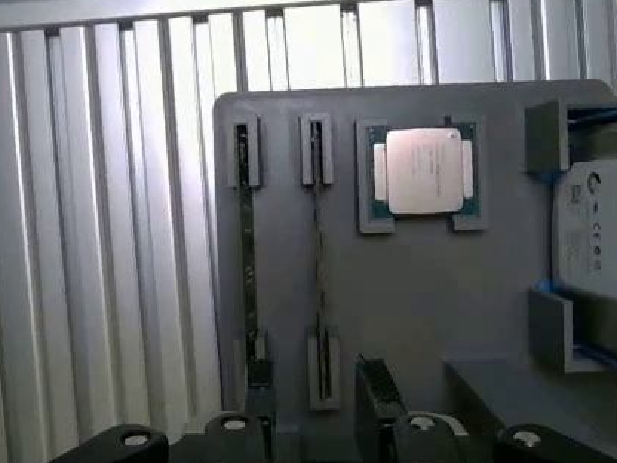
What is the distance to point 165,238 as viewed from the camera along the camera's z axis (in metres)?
0.308

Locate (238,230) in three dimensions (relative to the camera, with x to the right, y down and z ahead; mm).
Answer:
(-37, -1, 303)

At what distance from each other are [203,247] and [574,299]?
0.185 metres

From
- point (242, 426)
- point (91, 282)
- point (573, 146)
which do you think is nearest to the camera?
point (242, 426)

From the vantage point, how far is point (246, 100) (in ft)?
0.986

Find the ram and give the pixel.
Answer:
[316, 272]

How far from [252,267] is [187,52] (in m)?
0.119

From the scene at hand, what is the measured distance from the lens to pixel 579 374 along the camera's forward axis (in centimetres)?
32.1

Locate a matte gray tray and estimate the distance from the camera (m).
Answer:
(417, 316), 0.313 m

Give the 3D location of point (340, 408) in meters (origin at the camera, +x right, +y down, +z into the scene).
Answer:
(0.016, 0.093, 0.312)

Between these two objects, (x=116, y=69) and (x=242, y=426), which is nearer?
(x=242, y=426)

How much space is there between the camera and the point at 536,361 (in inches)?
12.52

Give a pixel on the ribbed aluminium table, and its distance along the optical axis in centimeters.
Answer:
(18, 287), 30.5 centimeters

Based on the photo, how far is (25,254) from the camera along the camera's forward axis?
305 millimetres

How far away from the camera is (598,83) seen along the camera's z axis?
311 millimetres

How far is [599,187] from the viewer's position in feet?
0.860

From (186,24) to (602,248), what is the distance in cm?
23.0

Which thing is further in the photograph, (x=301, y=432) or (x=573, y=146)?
(x=301, y=432)

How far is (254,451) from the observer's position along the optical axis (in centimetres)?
9.8

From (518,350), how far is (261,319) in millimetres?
136
